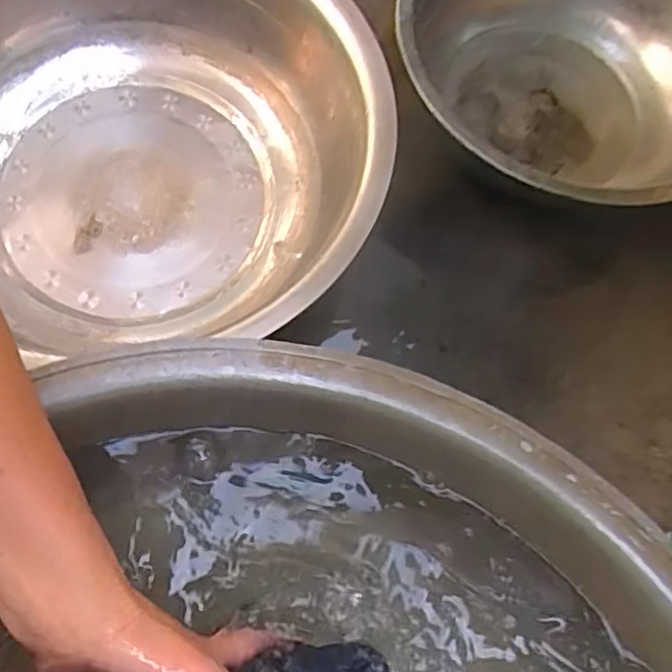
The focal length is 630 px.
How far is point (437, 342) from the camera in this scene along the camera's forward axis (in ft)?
1.89

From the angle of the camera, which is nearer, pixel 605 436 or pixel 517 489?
pixel 517 489

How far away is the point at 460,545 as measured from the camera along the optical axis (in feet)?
1.25

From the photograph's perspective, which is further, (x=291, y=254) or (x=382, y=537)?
(x=291, y=254)

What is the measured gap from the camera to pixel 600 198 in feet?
1.75

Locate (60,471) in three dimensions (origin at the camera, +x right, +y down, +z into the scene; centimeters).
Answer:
(-12.4, 6.1, 26.6)

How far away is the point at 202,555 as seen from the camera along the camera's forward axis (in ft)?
1.19

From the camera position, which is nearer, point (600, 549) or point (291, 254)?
point (600, 549)

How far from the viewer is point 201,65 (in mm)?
595

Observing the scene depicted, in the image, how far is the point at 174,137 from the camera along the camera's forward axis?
59.4 centimetres

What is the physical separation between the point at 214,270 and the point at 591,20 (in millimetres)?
435

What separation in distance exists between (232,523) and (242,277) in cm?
24.1

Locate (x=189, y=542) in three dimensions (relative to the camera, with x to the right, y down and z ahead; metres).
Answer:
(-0.088, 0.124, 0.362)

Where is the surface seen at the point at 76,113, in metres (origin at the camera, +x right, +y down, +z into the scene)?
(-0.246, -0.209, 0.579)

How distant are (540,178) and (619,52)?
232 millimetres

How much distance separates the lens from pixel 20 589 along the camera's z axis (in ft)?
0.81

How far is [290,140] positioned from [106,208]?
17.8 cm

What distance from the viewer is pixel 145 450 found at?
0.37 m

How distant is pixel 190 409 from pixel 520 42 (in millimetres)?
523

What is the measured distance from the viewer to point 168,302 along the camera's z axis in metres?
0.53

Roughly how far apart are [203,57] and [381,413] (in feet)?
1.33
